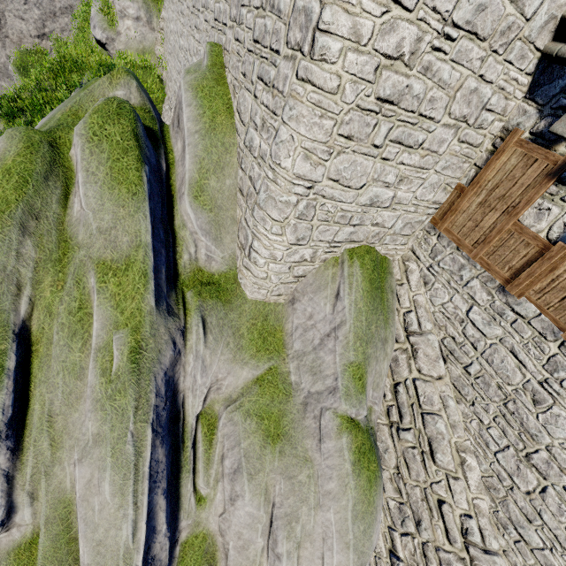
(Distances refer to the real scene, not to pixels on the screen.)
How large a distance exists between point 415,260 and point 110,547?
8.24 m

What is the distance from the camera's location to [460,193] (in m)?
6.08

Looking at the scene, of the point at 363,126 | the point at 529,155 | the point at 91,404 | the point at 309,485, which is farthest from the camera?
the point at 309,485

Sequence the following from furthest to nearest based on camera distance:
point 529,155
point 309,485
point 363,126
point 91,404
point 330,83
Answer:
point 309,485
point 529,155
point 91,404
point 363,126
point 330,83

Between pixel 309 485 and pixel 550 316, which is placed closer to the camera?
pixel 550 316

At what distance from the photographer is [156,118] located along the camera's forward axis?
7277mm

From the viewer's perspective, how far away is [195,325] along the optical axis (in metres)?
5.86

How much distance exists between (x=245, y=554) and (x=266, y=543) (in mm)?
535

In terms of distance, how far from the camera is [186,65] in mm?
11180

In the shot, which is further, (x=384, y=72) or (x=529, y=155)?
(x=529, y=155)

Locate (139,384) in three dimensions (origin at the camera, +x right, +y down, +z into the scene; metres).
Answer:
(-2.44, 1.72, 4.81)

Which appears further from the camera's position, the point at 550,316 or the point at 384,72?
the point at 550,316

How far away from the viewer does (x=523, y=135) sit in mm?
5105

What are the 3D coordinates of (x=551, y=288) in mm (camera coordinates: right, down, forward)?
(4594, 98, 4844)

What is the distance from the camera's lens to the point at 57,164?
18.0 feet

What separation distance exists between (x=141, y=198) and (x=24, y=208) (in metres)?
1.87

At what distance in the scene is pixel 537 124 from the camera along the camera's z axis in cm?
494

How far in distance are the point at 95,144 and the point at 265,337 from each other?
5128mm

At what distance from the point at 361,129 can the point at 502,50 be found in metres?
2.40

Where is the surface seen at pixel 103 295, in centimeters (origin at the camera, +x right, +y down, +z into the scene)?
(-309, 22, 486)

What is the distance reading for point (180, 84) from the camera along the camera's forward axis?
6.74 m

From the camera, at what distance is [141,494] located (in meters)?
4.77

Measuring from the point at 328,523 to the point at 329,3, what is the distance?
8753 mm
